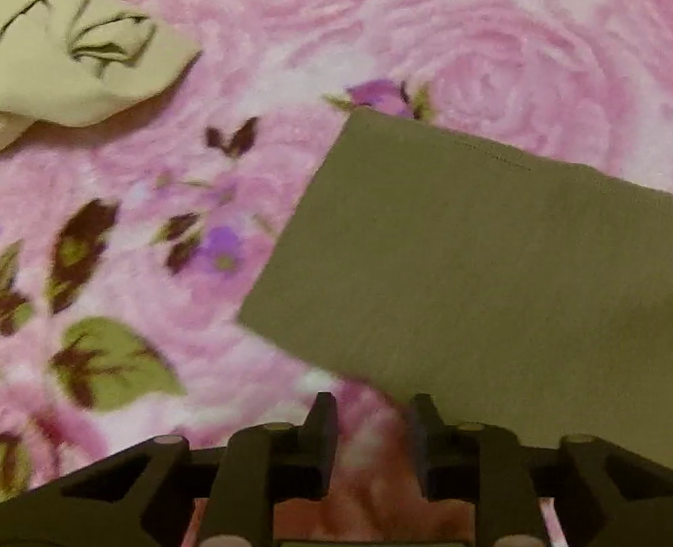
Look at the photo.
Checking: how far is the surface at [488, 393] from my camera right now? Roughly is fine. Tell me briefly. -> 17cm.
Checking: how far is the surface at [436, 291] from my camera right now? Roughly is fine. Tell me briefly. -> 19cm.
Checking: how far is the surface at [346, 273] from my camera right now? Roughly is fine. Tell me briefly. -> 20cm.
Checking: how far is the surface at [37, 262] from my camera right now? Roughly is fine. Tell me briefly. -> 25cm.
Checking: how far is the surface at [610, 47] from my camera right now? Roughly is fine. Tell me briefly. -> 20cm.
Checking: how far is the surface at [381, 475] from my camera right now? Roughly is fine. Tell me briefly. -> 18cm.
